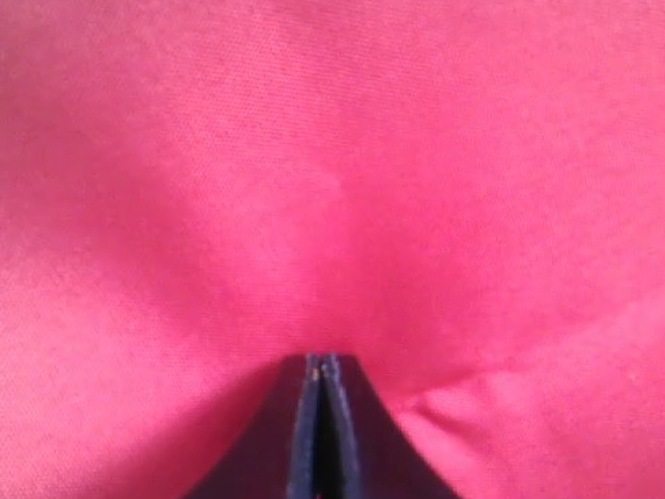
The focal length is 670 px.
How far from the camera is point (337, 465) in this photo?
0.09 meters

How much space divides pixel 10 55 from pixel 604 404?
0.12 m

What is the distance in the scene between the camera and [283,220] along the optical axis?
0.356 ft

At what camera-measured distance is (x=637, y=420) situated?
130 millimetres

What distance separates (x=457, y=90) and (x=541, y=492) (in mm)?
77

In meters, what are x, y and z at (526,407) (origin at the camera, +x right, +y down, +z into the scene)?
(0.036, 0.029, 0.127)

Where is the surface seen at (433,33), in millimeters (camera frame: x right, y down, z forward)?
(16, -34, 105)

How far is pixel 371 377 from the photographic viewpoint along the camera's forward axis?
12.2 centimetres

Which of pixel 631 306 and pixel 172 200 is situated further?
pixel 631 306

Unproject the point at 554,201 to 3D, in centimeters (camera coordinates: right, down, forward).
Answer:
(3.9, -0.8, 11.8)

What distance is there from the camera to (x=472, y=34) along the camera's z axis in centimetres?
10.6

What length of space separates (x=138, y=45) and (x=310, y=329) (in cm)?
5.3

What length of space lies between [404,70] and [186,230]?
43 millimetres

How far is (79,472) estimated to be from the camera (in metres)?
0.11

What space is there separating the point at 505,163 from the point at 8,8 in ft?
0.26

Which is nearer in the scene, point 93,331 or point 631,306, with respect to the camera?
point 93,331

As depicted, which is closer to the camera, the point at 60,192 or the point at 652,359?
the point at 60,192

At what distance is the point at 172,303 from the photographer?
0.11m

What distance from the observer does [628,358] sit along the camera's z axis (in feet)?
0.42

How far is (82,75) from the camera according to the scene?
96mm
